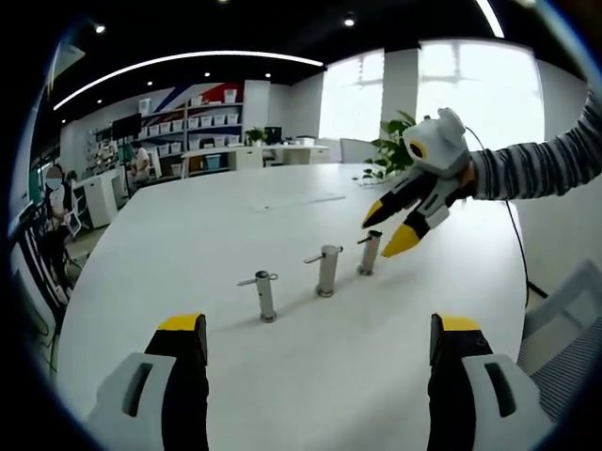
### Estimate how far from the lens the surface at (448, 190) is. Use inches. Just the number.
7.8

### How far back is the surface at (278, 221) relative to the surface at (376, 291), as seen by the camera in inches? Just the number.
7.1

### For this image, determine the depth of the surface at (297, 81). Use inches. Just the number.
181.2

